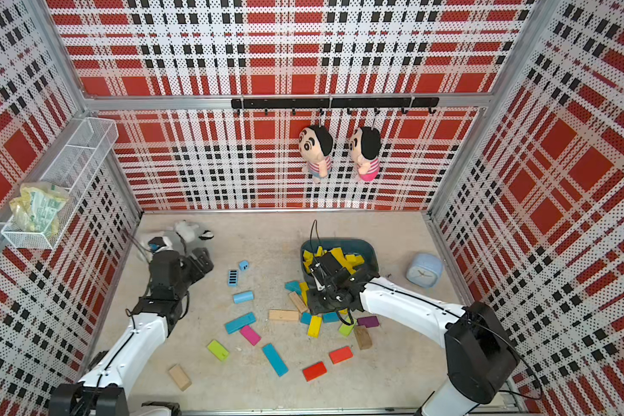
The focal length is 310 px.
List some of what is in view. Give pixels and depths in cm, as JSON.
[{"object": "black hook rail", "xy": [237, 104], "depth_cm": 89.7}, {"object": "blue-shirt hanging plush doll", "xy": [315, 142], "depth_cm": 92.6}, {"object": "yellow-green packet in basket", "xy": [37, 206], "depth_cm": 63.7}, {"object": "teal triangular block", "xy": [294, 285], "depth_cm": 99.6}]
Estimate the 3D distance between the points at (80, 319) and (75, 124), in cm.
55.4
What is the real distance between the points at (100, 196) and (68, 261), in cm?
26.3
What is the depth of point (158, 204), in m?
1.26
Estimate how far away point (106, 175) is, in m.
1.08
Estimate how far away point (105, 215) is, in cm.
105.3
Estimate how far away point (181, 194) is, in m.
1.22
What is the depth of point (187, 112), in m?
0.96
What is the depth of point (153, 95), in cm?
91.6
